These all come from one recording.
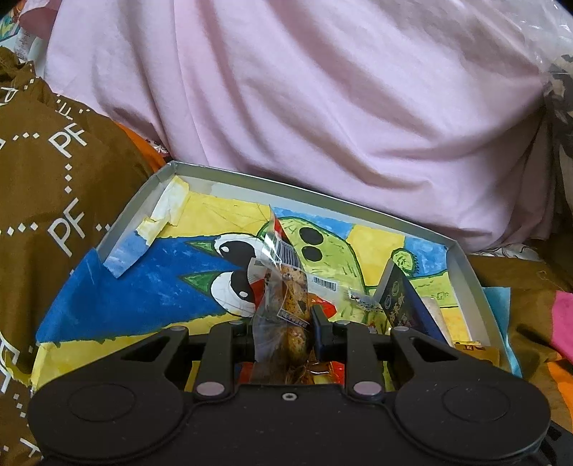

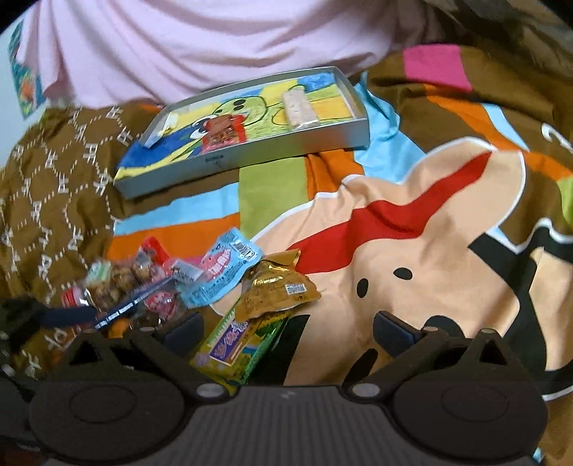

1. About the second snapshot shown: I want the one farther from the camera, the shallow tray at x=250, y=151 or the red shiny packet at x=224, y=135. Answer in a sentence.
It's the red shiny packet.
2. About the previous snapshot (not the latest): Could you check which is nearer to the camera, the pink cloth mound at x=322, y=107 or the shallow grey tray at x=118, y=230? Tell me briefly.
The shallow grey tray, it seems.
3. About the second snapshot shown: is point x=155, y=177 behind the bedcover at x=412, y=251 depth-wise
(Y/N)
Y
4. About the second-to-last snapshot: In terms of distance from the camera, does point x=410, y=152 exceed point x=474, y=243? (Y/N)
N
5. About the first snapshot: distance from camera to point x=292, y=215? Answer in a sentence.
Its depth is about 278 mm.
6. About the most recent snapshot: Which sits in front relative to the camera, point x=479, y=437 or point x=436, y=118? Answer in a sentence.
Point x=479, y=437 is nearer the lens.
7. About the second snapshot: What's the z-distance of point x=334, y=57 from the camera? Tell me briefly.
About 400 mm.
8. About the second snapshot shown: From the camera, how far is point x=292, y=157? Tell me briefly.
Maybe 300 mm.
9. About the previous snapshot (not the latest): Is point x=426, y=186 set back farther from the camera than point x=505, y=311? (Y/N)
Y
